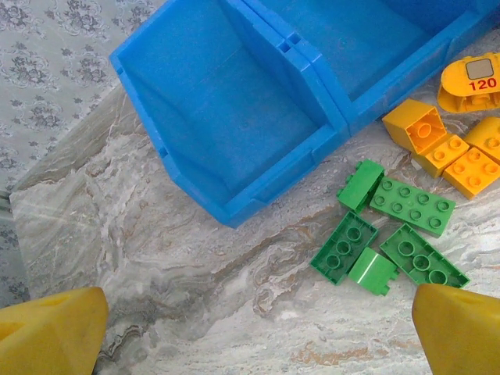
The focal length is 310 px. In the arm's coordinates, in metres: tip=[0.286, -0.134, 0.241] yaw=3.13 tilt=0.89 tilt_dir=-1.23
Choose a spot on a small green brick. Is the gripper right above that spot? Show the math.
Small green brick: pixel (353, 234)
Spot straight below the gripper: (351, 305)
Gap right in the image ≈ 0.010 m
Gap up in the image ≈ 0.063 m
Image right, in the arm's axes = (cos(yaw), sin(yaw)) = (cos(3.13), sin(3.13)) = (-1.000, 0.012)
Image up, in the arm's axes = (-sin(yaw), cos(yaw)) = (-0.012, -1.000)
Move = gap right * image right + gap up * image up = 0.010 * (-1.000, 0.012) + 0.063 * (-0.012, -1.000) = (-0.011, -0.063) m
Target = tip + move = (0.286, -0.134) + (-0.011, -0.063) = (0.275, -0.197) m
Distance to move = sqrt((-0.011)^2 + (-0.063)^2) = 0.064 m
Lined up (within 0.02 m)? 0.064 >= 0.02, so no
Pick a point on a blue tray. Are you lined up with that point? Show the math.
Blue tray: pixel (244, 107)
Spot straight below the gripper: (351, 305)
Gap right in the image ≈ -0.107 m
Gap up in the image ≈ 0.240 m
Image right, in the arm's axes = (cos(yaw), sin(yaw)) = (cos(3.13), sin(3.13)) = (-1.000, 0.012)
Image up, in the arm's axes = (-sin(yaw), cos(yaw)) = (-0.012, -1.000)
Move = gap right * image right + gap up * image up = -0.107 * (-1.000, 0.012) + 0.240 * (-0.012, -1.000) = (0.104, -0.241) m
Target = tip + move = (0.286, -0.134) + (0.104, -0.241) = (0.390, -0.375) m
Distance to move = sqrt(0.104^2 + (-0.241)^2) = 0.262 m
Lined up (within 0.02 m)? 0.262 >= 0.02, so no
